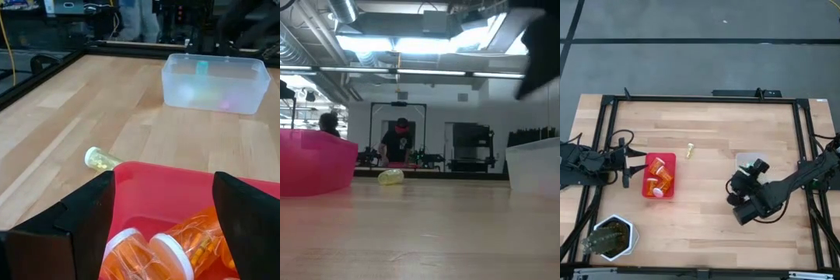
more distant of the spot at (97, 98) / the spot at (197, 129) - The spot at (97, 98)
direct distance the spot at (197, 129)–the spot at (34, 102) - 31.7 cm
d(the spot at (25, 87), the spot at (46, 82)) - 6.0 cm
